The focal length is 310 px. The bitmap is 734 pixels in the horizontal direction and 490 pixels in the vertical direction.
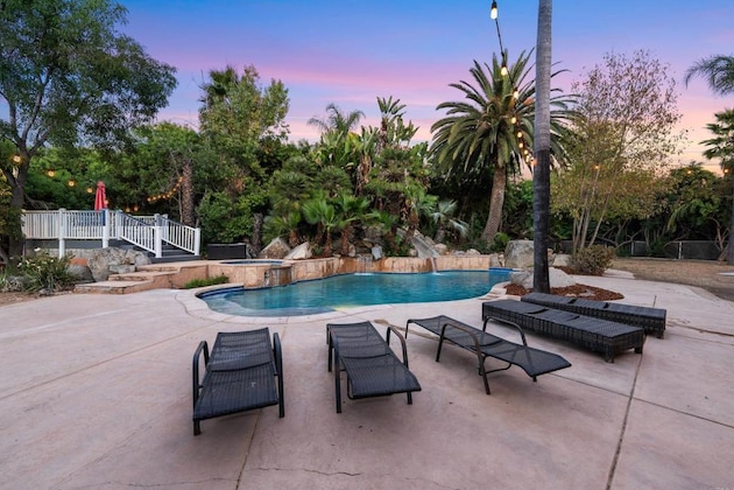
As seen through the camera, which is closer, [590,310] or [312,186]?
[590,310]

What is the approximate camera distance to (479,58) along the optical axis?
16.8 metres

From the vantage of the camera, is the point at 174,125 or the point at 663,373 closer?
the point at 663,373

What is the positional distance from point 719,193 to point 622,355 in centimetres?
2159

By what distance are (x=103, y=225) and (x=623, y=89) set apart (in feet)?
57.6

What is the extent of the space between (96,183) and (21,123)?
5.82 meters

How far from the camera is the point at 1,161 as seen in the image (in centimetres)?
908

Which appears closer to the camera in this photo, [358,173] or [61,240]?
[61,240]

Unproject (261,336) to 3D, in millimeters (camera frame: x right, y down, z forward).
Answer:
(-1134, 981, 3340)

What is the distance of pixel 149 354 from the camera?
3582 mm

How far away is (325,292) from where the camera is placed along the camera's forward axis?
32.9 feet

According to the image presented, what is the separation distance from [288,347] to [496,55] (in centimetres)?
1922

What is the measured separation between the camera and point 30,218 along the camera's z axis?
1056cm

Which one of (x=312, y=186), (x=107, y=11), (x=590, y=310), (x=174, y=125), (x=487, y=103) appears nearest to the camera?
(x=590, y=310)

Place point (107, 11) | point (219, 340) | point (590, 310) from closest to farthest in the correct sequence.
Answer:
point (219, 340), point (590, 310), point (107, 11)

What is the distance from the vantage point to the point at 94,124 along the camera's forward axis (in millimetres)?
10531

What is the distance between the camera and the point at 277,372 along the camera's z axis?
259 centimetres

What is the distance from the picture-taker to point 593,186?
1110 centimetres

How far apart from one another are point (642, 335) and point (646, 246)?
22782 millimetres

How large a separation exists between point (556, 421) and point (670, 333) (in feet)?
12.3

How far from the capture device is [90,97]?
9760 mm

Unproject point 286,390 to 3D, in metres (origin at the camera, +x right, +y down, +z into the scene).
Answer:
(-0.73, 1.31, 2.80)

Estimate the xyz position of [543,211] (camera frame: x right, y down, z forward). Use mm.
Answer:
(3807, -720, 6735)
